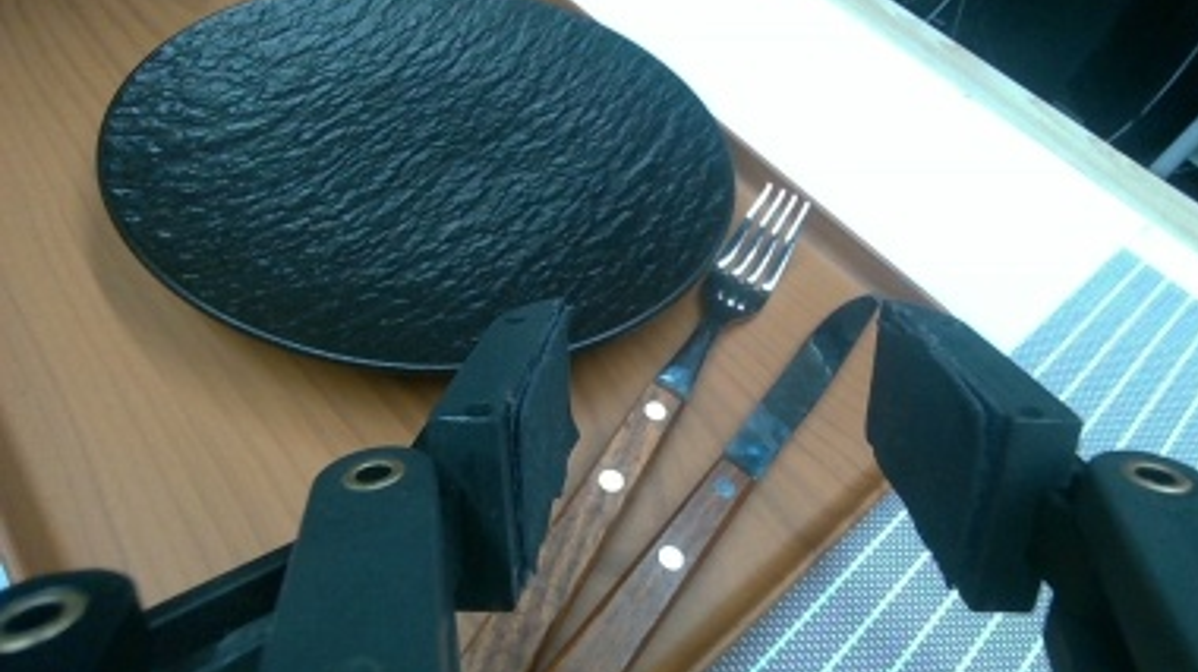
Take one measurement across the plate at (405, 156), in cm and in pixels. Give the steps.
True size: about 20.2 cm
Edge pixels: (99, 176), (732, 176)
Apparent size = 732 - 99 = 633 px
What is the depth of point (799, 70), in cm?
37.4
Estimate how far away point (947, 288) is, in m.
0.287
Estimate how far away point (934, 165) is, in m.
0.343
